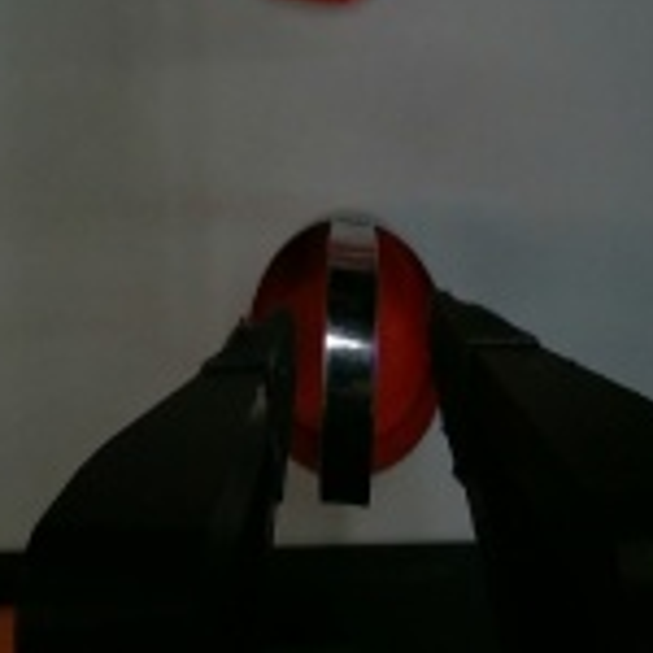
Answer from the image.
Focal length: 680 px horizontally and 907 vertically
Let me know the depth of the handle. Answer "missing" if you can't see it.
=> Roughly 15.4 cm.
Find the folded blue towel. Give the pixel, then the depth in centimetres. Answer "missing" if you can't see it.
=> missing
